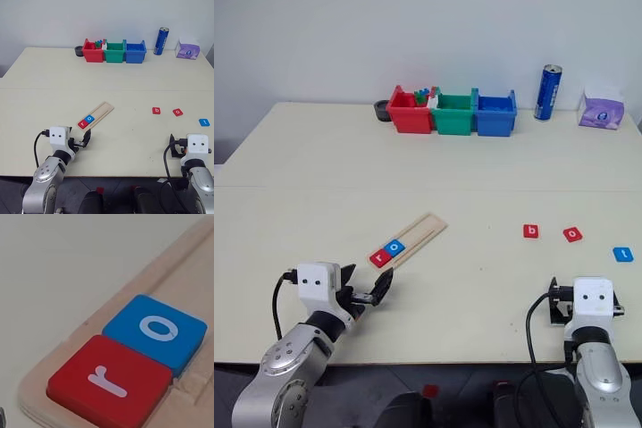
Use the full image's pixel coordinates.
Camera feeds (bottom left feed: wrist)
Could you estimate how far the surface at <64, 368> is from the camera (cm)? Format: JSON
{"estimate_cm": 13.5}
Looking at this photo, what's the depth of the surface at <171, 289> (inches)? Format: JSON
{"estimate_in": 7.3}
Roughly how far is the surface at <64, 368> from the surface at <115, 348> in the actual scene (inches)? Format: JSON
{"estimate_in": 0.8}
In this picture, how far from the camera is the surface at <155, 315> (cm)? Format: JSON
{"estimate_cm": 16.2}
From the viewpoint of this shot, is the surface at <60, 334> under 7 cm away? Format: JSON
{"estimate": false}
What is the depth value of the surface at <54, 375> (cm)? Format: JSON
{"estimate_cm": 13.3}
